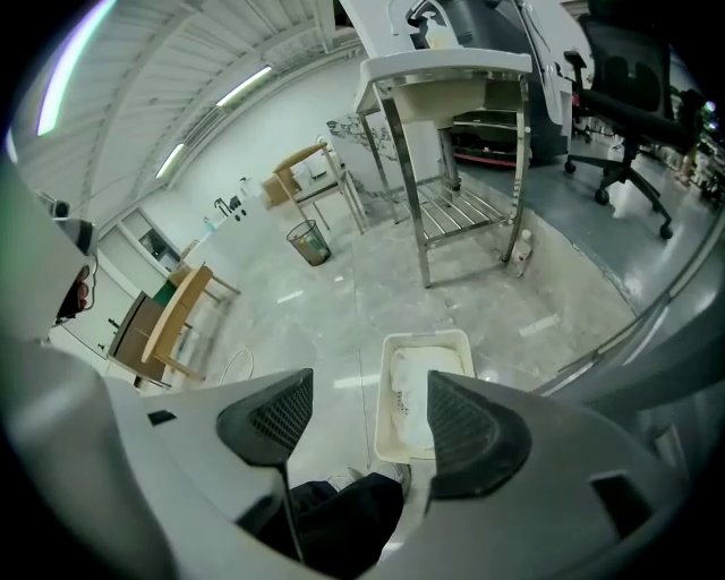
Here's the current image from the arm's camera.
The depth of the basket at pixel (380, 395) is 43 cm.
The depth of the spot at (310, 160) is 379 cm.
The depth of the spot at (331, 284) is 104 cm.
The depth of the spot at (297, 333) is 89 cm.
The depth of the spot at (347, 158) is 111 cm.
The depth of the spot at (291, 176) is 379 cm.
